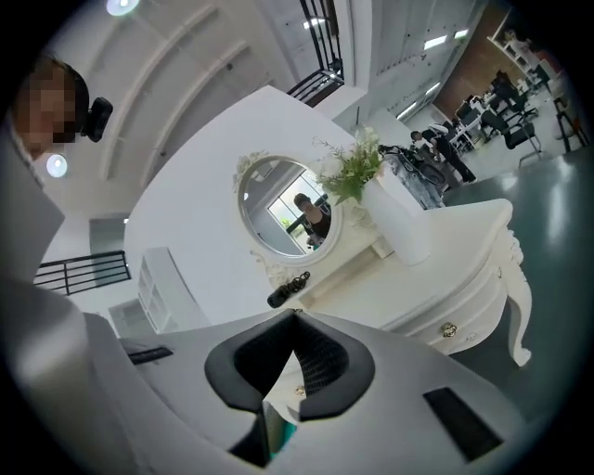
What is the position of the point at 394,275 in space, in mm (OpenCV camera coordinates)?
(266, 104, 331)

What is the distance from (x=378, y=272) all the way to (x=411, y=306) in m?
0.228

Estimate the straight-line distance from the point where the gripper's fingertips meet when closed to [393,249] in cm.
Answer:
34.8

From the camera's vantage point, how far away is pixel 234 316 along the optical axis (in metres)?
0.866

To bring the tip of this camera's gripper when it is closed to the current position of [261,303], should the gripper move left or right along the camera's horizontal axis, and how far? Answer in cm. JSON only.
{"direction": "left", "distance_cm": 20.8}

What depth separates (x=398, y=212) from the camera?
0.939 feet

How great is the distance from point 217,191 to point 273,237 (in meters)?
0.492

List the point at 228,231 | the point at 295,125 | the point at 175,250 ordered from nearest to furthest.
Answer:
1. the point at 295,125
2. the point at 228,231
3. the point at 175,250

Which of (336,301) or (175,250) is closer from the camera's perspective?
(336,301)

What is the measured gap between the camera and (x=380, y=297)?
300 mm

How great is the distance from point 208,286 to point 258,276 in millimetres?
507

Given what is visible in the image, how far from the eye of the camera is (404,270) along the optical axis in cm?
31.1

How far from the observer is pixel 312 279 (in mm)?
606

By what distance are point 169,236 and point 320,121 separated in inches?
61.31

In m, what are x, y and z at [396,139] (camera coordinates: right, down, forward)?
(2.476, -2.441, 2.635)

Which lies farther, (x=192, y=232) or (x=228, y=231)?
(x=192, y=232)

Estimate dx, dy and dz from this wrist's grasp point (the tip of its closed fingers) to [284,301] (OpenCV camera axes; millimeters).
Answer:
(-53, 246, 503)

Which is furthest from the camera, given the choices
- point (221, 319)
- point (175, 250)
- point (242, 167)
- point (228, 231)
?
point (175, 250)

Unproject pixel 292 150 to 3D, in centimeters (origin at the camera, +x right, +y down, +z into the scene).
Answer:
(-2.4, -43.4, 63.6)

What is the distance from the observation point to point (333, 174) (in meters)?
0.297

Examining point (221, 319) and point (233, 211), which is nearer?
point (233, 211)

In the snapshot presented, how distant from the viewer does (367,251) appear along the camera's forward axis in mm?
572

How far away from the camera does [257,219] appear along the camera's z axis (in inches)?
29.72

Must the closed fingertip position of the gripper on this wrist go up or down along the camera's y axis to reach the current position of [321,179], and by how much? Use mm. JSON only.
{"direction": "up", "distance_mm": 199}

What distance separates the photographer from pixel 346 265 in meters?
0.601

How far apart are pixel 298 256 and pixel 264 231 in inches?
8.99

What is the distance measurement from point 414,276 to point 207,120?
207.33 inches
